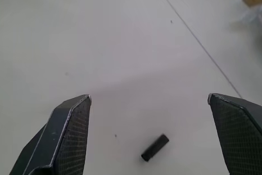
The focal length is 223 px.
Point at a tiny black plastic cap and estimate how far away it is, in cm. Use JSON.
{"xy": [154, 146], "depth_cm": 19.1}
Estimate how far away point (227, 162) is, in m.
0.09
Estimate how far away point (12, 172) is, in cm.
5.7
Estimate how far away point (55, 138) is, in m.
0.06
